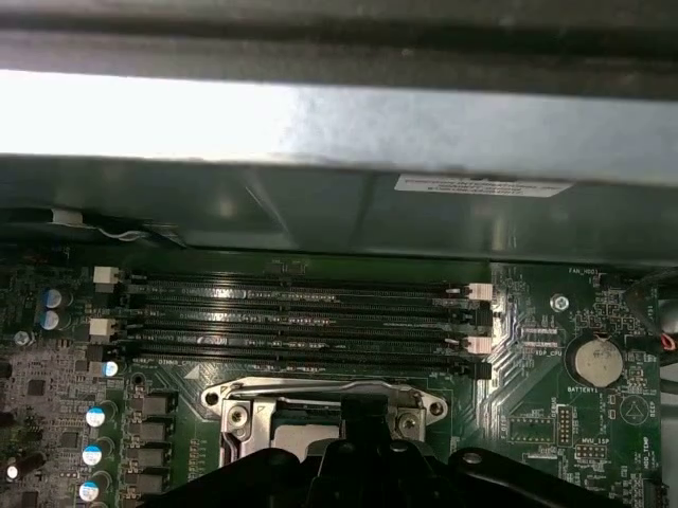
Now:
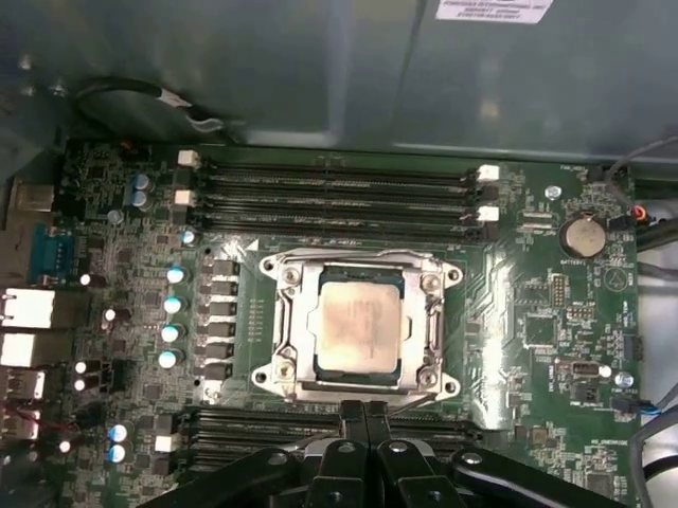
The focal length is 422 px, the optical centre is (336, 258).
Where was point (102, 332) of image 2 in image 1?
[8, 482]
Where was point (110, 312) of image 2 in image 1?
[13, 468]
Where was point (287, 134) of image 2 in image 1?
[232, 237]
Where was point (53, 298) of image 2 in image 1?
out of view
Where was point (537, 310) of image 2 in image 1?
[539, 450]
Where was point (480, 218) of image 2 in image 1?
[469, 346]
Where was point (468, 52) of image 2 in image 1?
[448, 209]
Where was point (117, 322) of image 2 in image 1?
[25, 472]
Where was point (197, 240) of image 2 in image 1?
[125, 367]
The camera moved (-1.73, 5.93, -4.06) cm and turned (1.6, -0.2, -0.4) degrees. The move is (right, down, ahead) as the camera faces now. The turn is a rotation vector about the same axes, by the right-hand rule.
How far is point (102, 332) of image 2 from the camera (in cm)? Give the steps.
Match in image 1: (8, 482)
Lens distortion: small
Corrected for the turn = (8, 482) rotated by (-1.6, 0.2, 0.4) degrees = (4, 494)
Parallax in y = 494 - 332 = 162 px
Pixels from centre = 494 - 258 = 236 px
Depth = (focal length * move down - pixels from centre * move ahead) / parallax = (422 * 5.93 - 236 * (-4.06)) / 162 = (2502.46 - (-958.16)) / 162 = 3460.62 / 162 = 21.4 cm
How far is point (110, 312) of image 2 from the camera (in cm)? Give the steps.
Match in image 1: (13, 468)
Lens distortion: small
Corrected for the turn = (13, 468) rotated by (-1.6, 0.2, 0.4) degrees = (9, 480)
Parallax in y = 480 - 312 = 168 px
Pixels from centre = 480 - 258 = 222 px
Depth = (focal length * move down - pixels from centre * move ahead) / parallax = (422 * 5.93 - 222 * (-4.06)) / 168 = (2502.46 - (-901.32)) / 168 = 3403.78 / 168 = 20.3 cm
